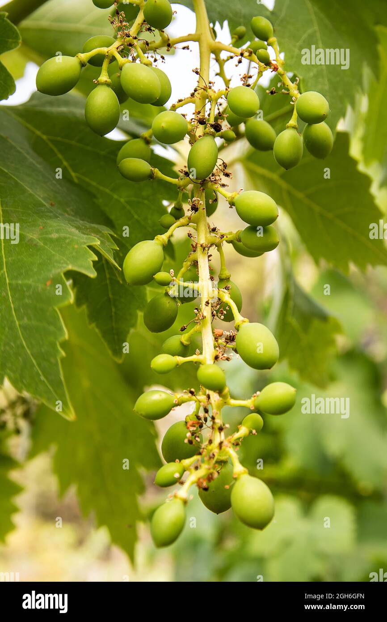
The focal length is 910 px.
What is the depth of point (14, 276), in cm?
28.8
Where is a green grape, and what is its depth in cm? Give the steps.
Pixel: (252, 502)
Endpoints: (241, 475), (262, 529)
Span in pixels = √((262 - 241)² + (529 - 475)²) = 58 px
Actual span ≈ 1.5 cm
Distance from the camera = focal length × actual span / span in pixels = 910 × 1.5 / 58 = 23.5 cm
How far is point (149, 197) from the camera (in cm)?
34.9
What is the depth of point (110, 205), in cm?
35.2
